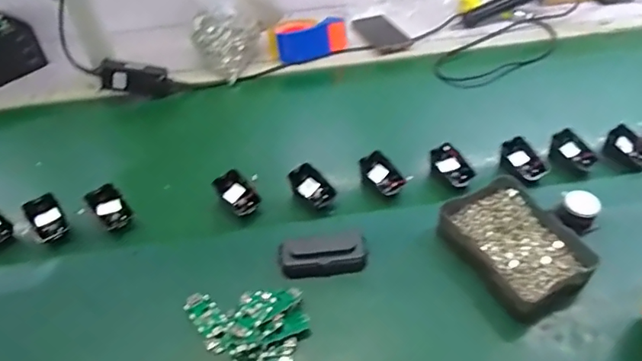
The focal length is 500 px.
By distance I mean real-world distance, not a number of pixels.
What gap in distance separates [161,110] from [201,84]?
9.3 centimetres

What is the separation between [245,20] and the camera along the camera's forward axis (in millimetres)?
969

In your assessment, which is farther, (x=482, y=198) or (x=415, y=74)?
(x=415, y=74)

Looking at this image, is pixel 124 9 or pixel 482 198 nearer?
pixel 482 198

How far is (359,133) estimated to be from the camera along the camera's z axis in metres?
0.96

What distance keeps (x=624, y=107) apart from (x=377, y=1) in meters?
0.57

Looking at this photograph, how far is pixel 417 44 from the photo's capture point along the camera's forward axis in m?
1.02

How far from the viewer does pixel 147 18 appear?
1.20 m

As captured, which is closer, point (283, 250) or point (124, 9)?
point (283, 250)

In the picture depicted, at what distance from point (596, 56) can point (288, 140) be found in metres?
0.63

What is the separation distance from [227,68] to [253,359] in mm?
604

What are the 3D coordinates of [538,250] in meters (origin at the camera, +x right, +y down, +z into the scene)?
(0.262, 0.085, 0.605)

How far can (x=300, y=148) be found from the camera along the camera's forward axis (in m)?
0.95

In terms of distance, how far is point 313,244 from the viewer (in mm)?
630

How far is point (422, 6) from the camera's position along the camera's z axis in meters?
1.15

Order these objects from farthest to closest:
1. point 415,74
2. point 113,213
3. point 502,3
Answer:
point 502,3, point 415,74, point 113,213

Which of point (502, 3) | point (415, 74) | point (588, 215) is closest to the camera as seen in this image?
point (588, 215)

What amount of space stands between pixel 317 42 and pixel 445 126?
0.994 ft

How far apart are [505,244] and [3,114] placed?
2.991ft

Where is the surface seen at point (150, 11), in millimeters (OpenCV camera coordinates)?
(-408, -407, 1197)

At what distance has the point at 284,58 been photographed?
3.369ft

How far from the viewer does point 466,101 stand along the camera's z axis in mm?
950

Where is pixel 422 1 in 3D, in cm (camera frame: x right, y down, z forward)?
(23.7, -41.5, 115.3)
